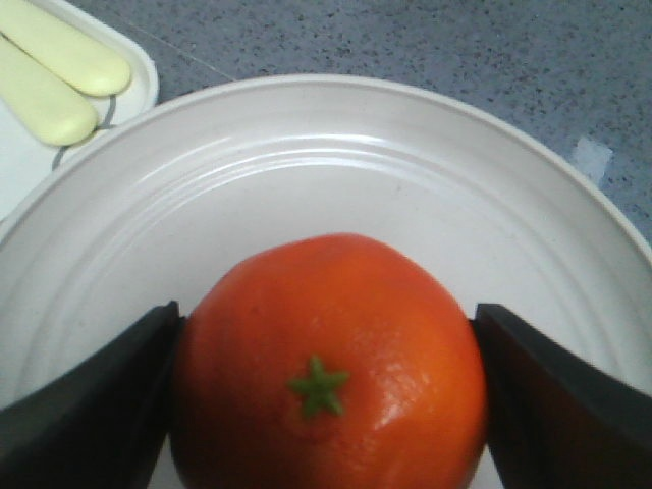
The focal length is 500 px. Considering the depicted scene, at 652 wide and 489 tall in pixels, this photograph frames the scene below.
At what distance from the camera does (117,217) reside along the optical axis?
6.04 inches

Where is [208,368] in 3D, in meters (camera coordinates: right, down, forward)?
(-0.021, 0.026, 0.090)

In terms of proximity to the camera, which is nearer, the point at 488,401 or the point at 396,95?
the point at 488,401

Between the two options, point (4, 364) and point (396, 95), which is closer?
point (4, 364)

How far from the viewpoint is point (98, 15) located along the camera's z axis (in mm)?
218

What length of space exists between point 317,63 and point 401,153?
0.066 meters

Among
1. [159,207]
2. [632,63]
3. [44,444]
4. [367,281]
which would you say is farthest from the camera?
[632,63]

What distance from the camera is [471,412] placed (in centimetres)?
9.1

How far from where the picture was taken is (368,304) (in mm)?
89

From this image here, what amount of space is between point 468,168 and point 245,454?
12.2 cm

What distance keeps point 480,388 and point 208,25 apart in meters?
0.190

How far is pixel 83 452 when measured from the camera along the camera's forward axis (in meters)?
0.074

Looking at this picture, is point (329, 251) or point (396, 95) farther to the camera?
point (396, 95)

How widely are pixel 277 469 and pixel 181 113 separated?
11.3cm

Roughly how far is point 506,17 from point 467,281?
144mm

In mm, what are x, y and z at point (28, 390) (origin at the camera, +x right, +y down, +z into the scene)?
(-79, 45, 133)

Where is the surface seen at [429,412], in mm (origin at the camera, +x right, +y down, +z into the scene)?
(17, 32, 83)

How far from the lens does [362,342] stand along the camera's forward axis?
0.279 feet

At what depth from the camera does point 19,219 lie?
136 mm

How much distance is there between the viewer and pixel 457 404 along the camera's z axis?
0.088m

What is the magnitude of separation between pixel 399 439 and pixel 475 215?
0.342 feet

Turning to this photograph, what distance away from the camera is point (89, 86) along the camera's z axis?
0.607 ft

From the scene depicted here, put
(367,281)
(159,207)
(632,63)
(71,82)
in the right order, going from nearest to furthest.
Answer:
(367,281) → (159,207) → (71,82) → (632,63)
